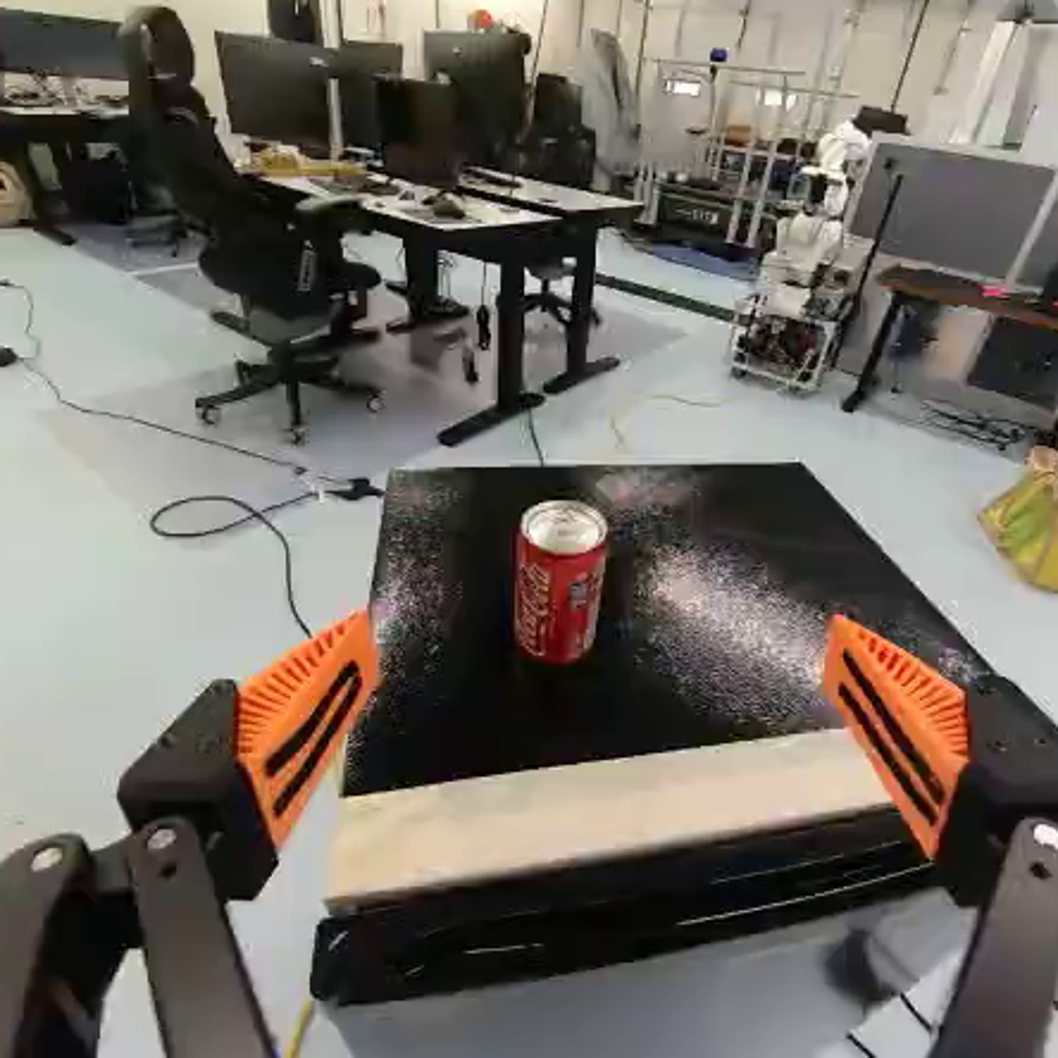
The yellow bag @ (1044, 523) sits 1913 mm from the camera.
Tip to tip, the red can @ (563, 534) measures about 115 mm.
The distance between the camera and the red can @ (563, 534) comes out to 356 mm.
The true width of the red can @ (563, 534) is 56 mm.
